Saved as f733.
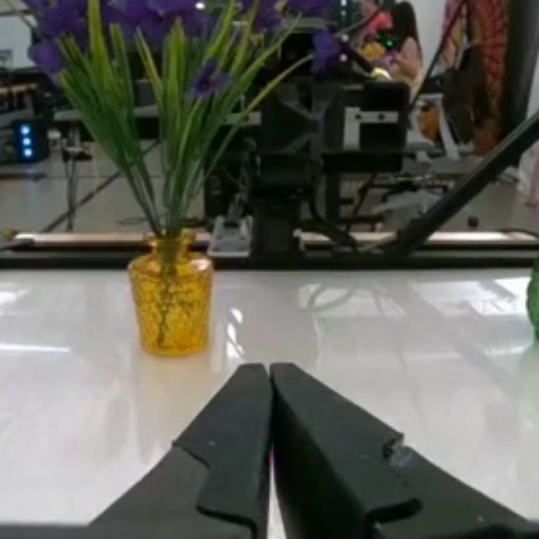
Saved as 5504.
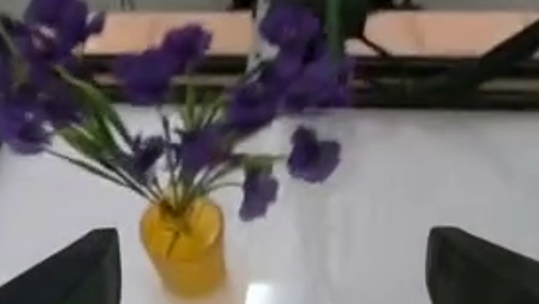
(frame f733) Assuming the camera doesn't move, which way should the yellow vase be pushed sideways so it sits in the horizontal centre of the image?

right

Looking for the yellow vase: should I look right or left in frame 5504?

left

